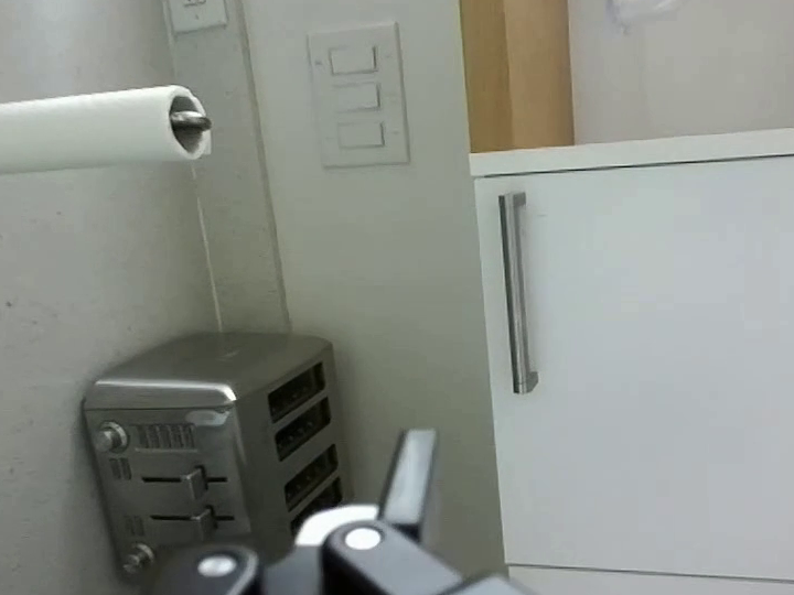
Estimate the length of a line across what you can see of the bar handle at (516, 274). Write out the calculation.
Actual size ≈ 17.1 cm
Edges: (511, 192), (525, 393)
Apparent size = √((525 - 511)² + (393 - 192)²) = 201 px
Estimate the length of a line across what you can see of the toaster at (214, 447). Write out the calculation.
Actual size ≈ 28.8 cm
Edges: (96, 473), (341, 420)
Apparent size = √((341 - 96)² + (473 - 420)²) = 251 px
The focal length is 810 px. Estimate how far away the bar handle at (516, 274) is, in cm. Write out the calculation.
Distance = focal length · actual size / apparent size = 810 · 17.1 / 201 = 68.9 cm
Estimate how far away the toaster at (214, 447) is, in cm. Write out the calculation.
Distance = focal length · actual size / apparent size = 810 · 28.8 / 251 = 92.9 cm
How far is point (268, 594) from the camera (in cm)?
11.0
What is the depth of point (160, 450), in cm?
86.6
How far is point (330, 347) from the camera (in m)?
1.034
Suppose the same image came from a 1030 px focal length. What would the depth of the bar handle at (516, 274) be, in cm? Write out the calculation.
Distance = focal length · actual size / apparent size = 1030 · 17.1 / 201 = 87.6 cm
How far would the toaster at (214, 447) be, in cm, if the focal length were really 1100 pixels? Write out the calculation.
Distance = focal length · actual size / apparent size = 1100 · 28.8 / 251 = 126.2 cm
